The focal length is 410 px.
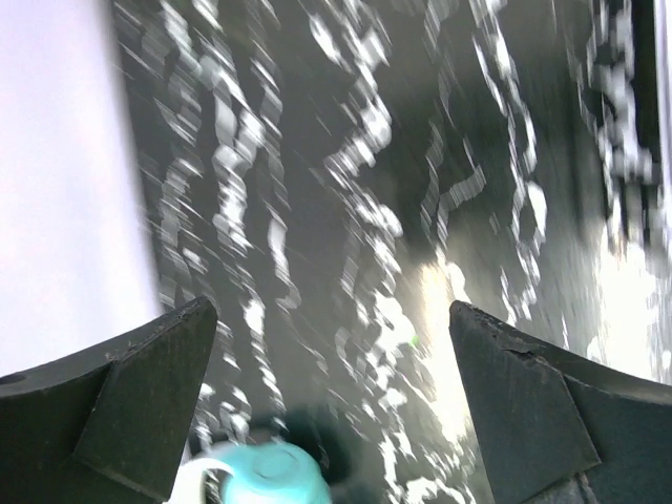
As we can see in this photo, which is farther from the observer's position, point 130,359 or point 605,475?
point 130,359

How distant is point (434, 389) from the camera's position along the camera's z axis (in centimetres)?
31.3

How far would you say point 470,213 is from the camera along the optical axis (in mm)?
285

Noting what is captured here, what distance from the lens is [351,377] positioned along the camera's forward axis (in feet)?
1.11

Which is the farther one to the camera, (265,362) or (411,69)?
(265,362)

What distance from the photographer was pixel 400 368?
1.052 ft

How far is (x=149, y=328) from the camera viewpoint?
10.9cm

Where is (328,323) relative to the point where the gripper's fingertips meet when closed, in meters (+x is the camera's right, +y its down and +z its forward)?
(-0.006, 0.037, 0.190)

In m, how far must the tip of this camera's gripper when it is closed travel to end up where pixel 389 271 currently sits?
0.17

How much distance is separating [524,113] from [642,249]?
112mm

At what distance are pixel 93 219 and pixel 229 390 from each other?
0.20 metres

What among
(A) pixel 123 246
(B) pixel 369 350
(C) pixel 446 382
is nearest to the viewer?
(C) pixel 446 382

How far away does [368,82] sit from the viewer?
0.30m

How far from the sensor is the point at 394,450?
333 millimetres

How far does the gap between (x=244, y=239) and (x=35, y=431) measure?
304 millimetres

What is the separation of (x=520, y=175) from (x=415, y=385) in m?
0.17

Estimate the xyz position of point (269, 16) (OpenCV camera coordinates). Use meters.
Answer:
(-0.054, -0.190, 0.322)

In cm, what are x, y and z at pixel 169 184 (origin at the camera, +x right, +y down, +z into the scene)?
(-15.8, -6.7, 38.3)

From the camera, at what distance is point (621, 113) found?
24.5cm

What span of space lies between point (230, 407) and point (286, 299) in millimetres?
130

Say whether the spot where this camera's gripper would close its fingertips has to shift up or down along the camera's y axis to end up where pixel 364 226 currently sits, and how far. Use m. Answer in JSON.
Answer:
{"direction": "up", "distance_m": 0.042}

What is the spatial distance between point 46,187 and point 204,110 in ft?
0.47

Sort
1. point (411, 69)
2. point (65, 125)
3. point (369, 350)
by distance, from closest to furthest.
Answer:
point (411, 69) → point (369, 350) → point (65, 125)

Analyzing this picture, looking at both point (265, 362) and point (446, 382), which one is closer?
point (446, 382)

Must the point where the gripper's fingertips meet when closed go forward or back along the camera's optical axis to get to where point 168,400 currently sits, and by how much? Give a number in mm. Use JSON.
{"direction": "back", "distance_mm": 41}

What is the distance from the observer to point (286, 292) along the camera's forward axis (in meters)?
0.35

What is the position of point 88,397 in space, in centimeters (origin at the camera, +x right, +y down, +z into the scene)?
(-4.5, 2.6, 7.3)
